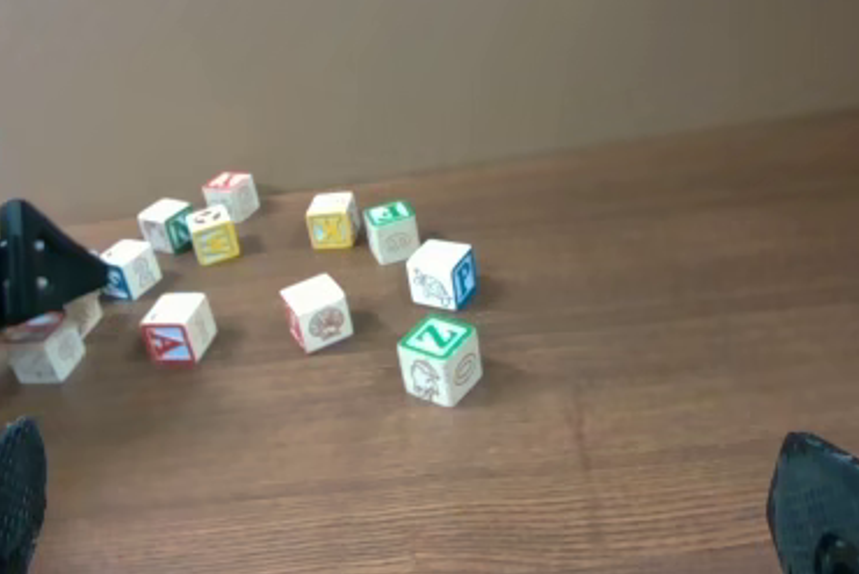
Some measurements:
Question: Depth reading at the whitish cube at pixel [179, 328]? No need to be exact. Reply in plain English.
Answer: The depth is 43 cm.

Question: So is the baseball cube at pixel [439, 345] left of the fingers, or right of them? Reply in plain English.
Answer: right

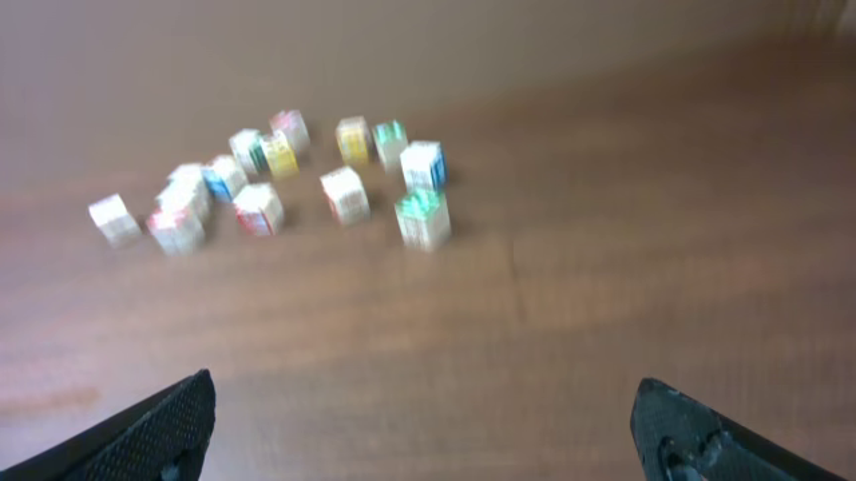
Question: Depth reading at the baseball cube at pixel [340, 182]? No need to be exact. Reply in plain English.
Answer: The depth is 39 cm.

Question: So is the baseball cube at pixel [340, 182] left of the fingers, or right of them? Reply in plain English.
Answer: left

